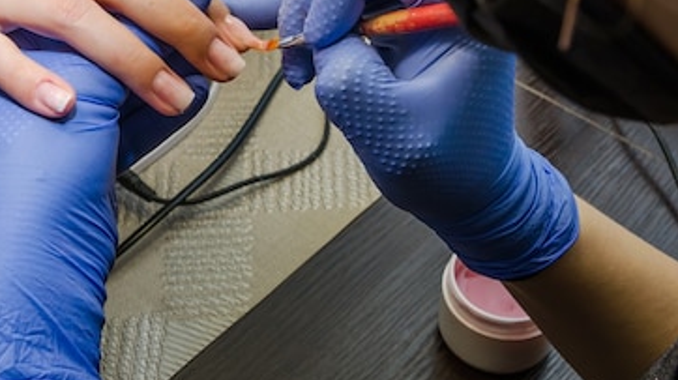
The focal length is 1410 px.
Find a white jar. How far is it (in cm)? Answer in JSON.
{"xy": [486, 322], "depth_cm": 59.3}
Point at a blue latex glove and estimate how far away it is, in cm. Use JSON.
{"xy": [34, 227], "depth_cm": 56.9}
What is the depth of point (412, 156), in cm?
58.1
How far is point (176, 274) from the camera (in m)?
0.848
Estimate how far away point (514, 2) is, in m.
0.436
